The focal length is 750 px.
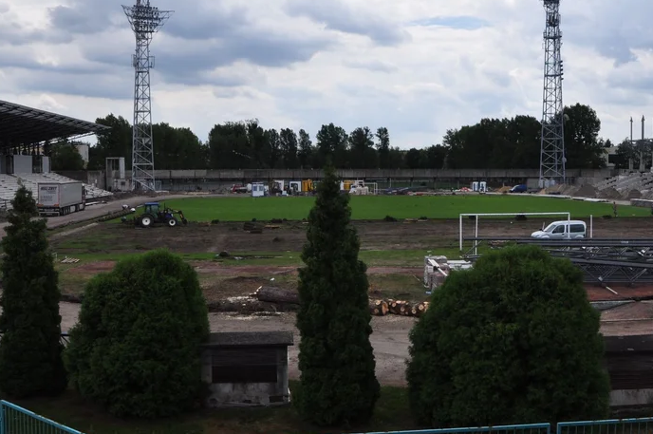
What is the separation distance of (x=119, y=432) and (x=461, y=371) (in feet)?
17.6

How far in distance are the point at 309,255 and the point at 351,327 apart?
49.0 inches

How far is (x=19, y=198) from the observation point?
13.4 metres

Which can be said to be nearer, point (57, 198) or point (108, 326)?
point (108, 326)

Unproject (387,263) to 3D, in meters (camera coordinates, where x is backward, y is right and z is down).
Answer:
(-34.44, 2.83, 2.14)

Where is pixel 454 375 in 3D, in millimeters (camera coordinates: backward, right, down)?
(-10431, 1786, 2215)

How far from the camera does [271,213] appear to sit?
236ft

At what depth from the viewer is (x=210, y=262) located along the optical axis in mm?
35787

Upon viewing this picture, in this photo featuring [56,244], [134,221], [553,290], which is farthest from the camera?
[134,221]

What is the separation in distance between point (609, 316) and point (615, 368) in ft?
36.3

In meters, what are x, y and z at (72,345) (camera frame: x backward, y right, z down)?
(-12.85, -4.19, 2.12)

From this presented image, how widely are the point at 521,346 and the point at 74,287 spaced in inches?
882

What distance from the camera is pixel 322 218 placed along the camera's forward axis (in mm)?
11421

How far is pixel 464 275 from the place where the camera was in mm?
10886

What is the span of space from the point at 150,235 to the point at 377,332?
32056 mm

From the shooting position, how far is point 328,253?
37.3 ft

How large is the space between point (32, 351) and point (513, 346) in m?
8.15

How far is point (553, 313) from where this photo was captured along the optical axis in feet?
33.3

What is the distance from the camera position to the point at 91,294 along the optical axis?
12.5 m

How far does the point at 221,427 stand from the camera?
1210 cm

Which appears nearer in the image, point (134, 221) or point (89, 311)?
point (89, 311)

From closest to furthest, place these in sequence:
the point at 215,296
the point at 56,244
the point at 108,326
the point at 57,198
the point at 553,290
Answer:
the point at 553,290, the point at 108,326, the point at 215,296, the point at 56,244, the point at 57,198

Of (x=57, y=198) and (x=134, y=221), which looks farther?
(x=57, y=198)
